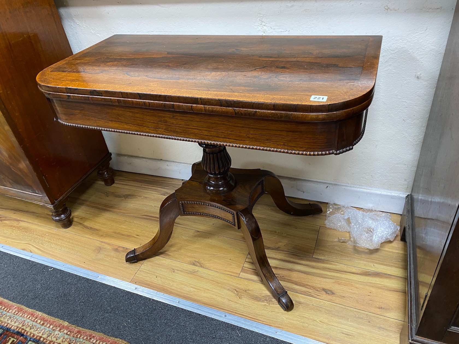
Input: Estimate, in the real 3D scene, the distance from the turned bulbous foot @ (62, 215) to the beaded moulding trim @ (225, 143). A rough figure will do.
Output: 1.0 metres
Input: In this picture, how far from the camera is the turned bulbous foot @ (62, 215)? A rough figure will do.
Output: 2.0 metres
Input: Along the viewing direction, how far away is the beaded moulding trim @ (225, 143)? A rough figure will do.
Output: 1.3 metres
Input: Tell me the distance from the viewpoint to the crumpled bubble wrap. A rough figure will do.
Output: 1.9 metres
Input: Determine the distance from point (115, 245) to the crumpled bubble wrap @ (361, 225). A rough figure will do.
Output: 1.0 metres
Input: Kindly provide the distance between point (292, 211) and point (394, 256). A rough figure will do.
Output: 0.4 metres
